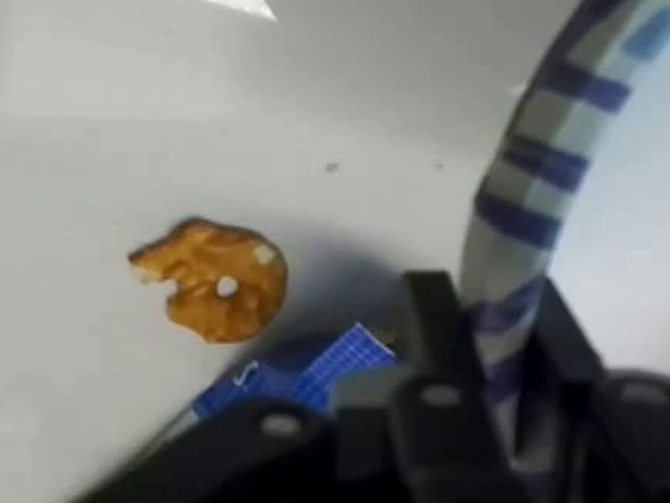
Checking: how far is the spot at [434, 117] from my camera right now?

about 298 millimeters

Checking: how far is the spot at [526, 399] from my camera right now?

about 157 millimeters

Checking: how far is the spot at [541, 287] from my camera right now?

about 148 millimeters

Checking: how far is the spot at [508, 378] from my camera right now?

about 155 millimeters

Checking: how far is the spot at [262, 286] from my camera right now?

about 312 millimeters

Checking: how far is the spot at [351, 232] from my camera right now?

about 312 millimeters

